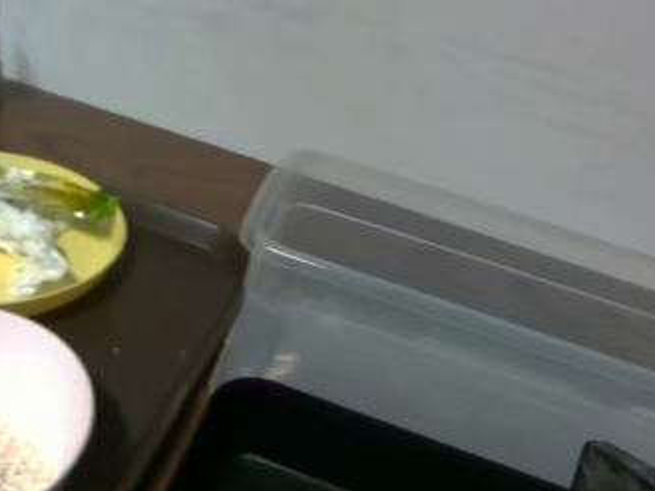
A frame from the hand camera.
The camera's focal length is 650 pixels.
depth of the point at 96,299 Roughly 0.369 metres from the viewpoint.
Pick the nearer of the point at 98,388 and the point at 136,259. That's the point at 98,388.
Estimate depth: the point at 190,187. About 0.533 metres from the camera.
Tell me by how much the point at 160,217 is farther from the camera than the point at 98,281. Looks like 0.092 metres.
the depth at the point at 460,78? Depth: 0.564 metres.
What distance separates the point at 136,259 from the point at 98,281? Roughly 0.047 metres.
What's the distance between the point at 190,187 and the point at 460,78? 0.245 metres
